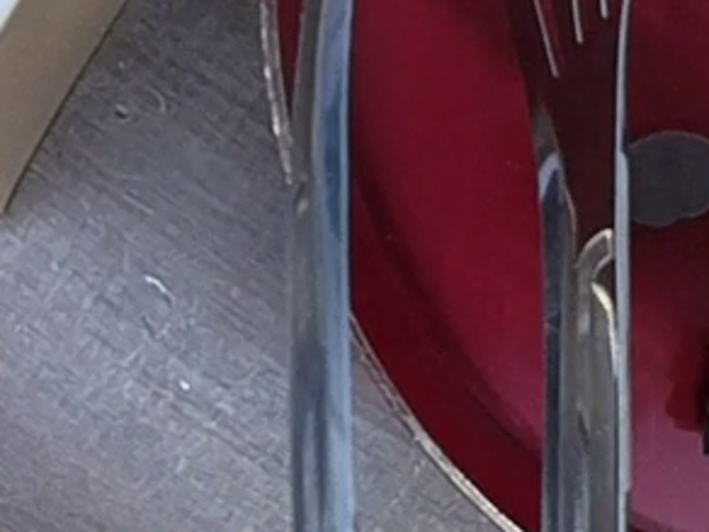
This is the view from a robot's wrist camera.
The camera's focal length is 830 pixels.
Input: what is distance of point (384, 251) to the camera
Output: about 16.7 centimetres
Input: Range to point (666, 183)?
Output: about 15.5 centimetres
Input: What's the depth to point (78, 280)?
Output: about 17.7 centimetres
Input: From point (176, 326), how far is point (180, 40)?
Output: about 6.1 centimetres
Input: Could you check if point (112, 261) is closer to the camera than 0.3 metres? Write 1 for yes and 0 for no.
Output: 1
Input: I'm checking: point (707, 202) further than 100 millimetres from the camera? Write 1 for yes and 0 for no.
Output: 1
